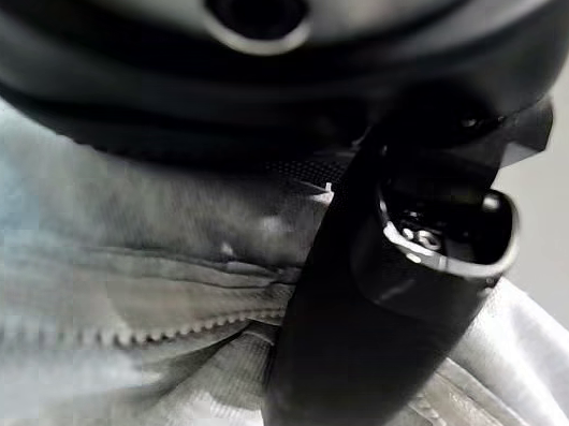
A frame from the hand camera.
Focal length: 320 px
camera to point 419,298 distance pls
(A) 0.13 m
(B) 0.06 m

(B) 0.06 m

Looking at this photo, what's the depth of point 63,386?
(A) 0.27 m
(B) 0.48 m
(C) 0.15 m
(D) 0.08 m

(D) 0.08 m

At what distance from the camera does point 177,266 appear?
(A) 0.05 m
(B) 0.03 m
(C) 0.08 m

(C) 0.08 m

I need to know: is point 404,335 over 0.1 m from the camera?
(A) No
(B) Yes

(A) No

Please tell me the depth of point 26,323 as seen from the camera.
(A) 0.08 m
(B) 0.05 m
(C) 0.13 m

(A) 0.08 m

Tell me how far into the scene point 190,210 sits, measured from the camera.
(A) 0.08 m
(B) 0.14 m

(A) 0.08 m

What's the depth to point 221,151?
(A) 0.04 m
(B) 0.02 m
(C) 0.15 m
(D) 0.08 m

(D) 0.08 m

